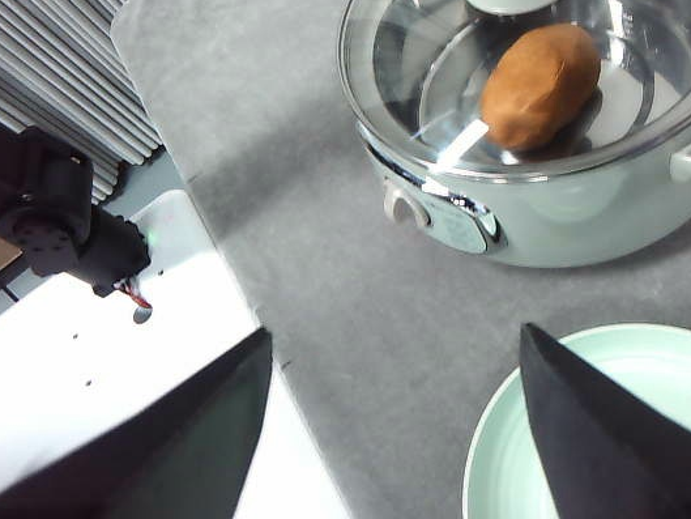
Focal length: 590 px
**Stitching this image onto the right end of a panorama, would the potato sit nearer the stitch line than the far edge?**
no

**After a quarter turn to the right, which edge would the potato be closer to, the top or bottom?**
bottom

